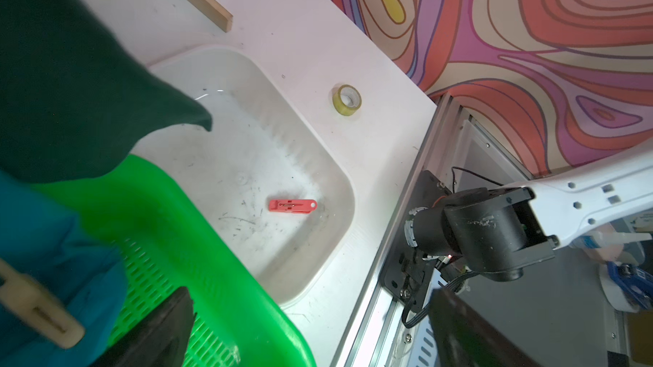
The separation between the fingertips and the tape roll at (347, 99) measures 13.4 inches.
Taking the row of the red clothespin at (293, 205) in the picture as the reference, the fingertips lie below it.
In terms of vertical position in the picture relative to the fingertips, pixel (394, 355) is further down.
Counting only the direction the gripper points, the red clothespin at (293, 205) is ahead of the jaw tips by 6.9 inches.
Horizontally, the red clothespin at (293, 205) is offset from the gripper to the left.
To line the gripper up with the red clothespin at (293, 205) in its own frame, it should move 0.7 inches left and 3.3 inches down.
